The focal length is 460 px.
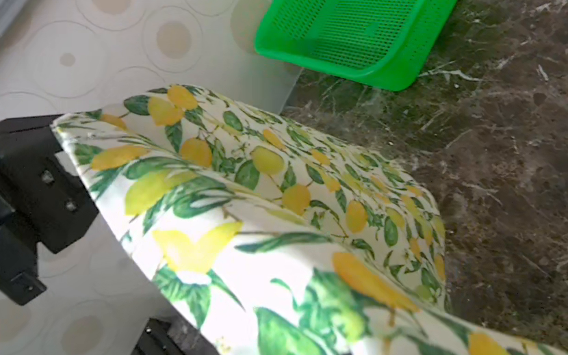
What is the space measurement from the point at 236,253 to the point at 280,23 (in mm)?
807

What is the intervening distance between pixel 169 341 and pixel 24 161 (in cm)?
60.3

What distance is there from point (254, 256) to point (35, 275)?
8.41 inches

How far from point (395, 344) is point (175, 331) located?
78.8cm

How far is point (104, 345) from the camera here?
33.61 inches

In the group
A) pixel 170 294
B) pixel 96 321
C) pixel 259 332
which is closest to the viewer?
pixel 259 332

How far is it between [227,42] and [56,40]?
26.6 centimetres

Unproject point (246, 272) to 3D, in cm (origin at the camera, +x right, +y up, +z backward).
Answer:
(-0.7, -1.9, -10.8)

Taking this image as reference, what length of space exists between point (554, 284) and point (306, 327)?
1.393 ft

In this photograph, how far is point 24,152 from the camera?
277mm

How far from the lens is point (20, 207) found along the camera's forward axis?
27.5 centimetres

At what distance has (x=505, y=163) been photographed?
0.505 m

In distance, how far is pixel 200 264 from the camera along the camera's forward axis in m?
0.116

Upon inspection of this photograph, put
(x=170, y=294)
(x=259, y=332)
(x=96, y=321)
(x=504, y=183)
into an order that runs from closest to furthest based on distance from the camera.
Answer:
(x=259, y=332) < (x=170, y=294) < (x=504, y=183) < (x=96, y=321)

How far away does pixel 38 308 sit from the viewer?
78.1cm

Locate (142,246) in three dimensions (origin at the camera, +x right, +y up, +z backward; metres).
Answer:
(-0.035, -0.016, -0.131)

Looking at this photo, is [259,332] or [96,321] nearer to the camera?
[259,332]

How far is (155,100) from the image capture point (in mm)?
246

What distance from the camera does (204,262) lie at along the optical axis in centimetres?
11.6

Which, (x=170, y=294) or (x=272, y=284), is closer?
(x=272, y=284)

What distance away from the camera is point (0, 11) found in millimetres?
642

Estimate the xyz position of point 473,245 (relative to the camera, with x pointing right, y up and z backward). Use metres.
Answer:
(0.214, -0.072, -0.500)

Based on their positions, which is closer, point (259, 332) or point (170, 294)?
point (259, 332)
